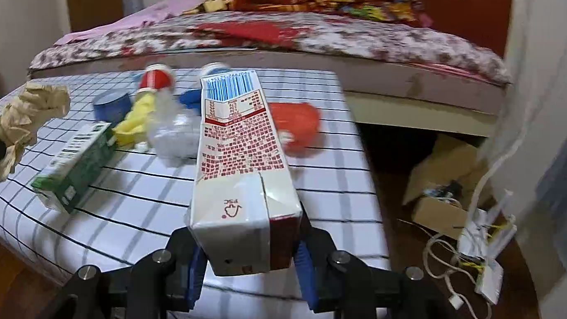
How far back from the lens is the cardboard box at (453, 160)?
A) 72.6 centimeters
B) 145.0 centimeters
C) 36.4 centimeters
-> A
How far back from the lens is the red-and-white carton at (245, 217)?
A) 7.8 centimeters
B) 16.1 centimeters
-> A
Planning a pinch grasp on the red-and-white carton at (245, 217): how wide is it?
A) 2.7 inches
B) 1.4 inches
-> B
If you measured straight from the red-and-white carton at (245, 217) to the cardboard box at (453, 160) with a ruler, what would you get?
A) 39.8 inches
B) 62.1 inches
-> A
